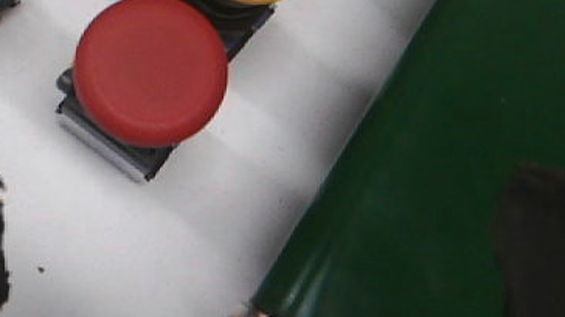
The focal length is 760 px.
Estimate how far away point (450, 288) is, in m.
0.197
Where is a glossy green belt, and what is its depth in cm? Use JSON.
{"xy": [558, 56], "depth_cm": 22.4}
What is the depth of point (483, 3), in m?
0.224
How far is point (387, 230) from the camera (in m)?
0.197
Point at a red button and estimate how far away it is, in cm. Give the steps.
Position in the image: (151, 69)
Opposite edges: (97, 124), (204, 17)
Size in the image = √((204 - 97)² + (124 - 17)²) = 151 px
Actual size ≈ 3.8 cm
Depth = focal length × actual size / size in the image = 760 × 3.8 / 151 = 19.1 cm
